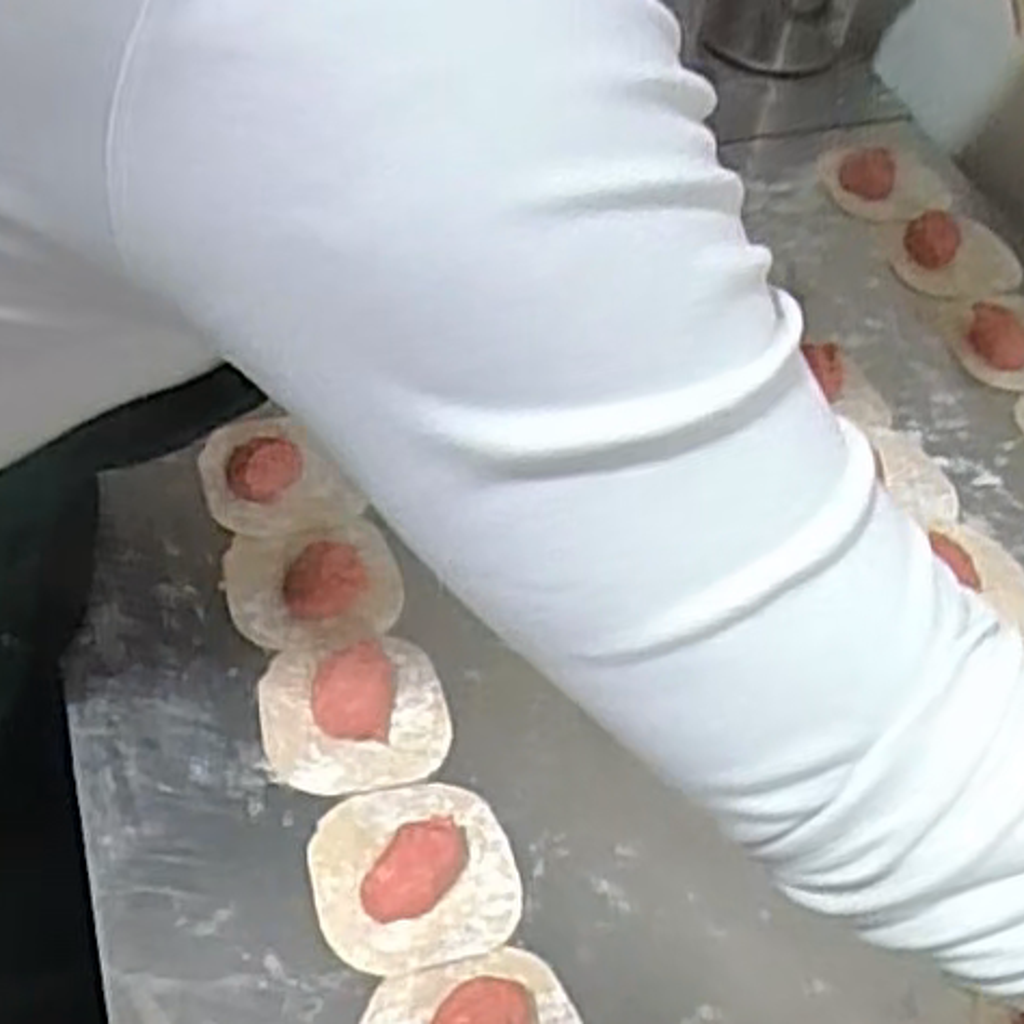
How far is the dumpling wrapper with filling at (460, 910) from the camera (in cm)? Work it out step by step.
Endpoints: (308, 878), (522, 878)
True size ≈ 8.3 cm
Apparent size = 522 - 308 = 214 px
Focal length ≈ 1320 px
Depth = focal length · true size / apparent size = 1320 · 8.3 / 214 = 51.2 cm
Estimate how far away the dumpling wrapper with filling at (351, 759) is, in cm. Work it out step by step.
Endpoints: (257, 716), (451, 716)
True size ≈ 8.2 cm
Apparent size = 451 - 257 = 194 px
Depth = focal length · true size / apparent size = 1320 · 8.2 / 194 = 55.8 cm
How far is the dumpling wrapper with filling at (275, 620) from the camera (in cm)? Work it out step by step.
Endpoints: (225, 597), (402, 575)
True size ≈ 8.2 cm
Apparent size = √((402 - 225)² + (597 - 575)²) = 178 px
Depth = focal length · true size / apparent size = 1320 · 8.2 / 178 = 60.8 cm
